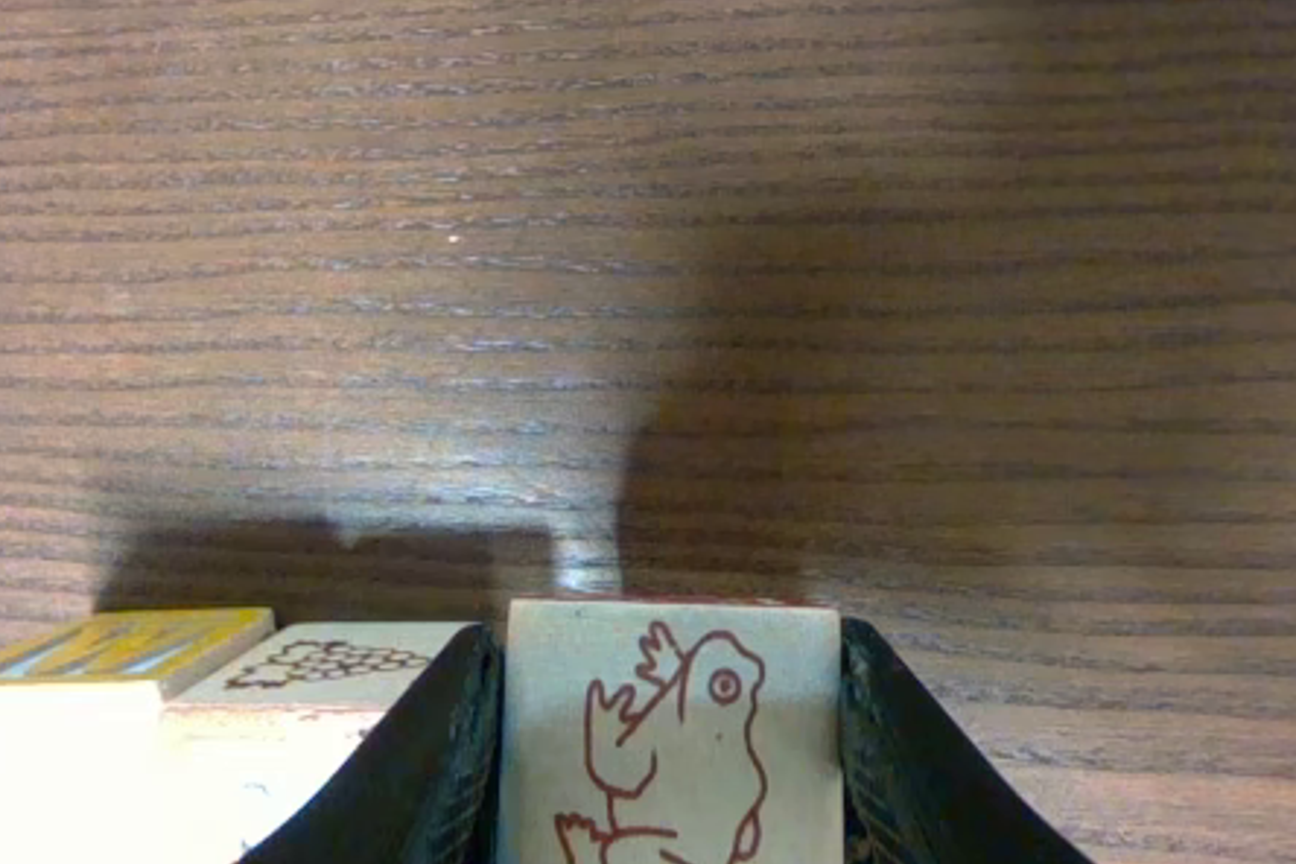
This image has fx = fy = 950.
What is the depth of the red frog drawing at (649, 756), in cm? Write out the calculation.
Actual span ≈ 1.5 cm
Edges: (585, 756), (757, 756)
Apparent span = 757 - 585 = 172 px
Depth = focal length · actual span / apparent span = 950 · 1.5 / 172 = 8.3 cm
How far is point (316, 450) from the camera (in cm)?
13.1
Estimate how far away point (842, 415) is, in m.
0.123
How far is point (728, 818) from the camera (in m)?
0.081
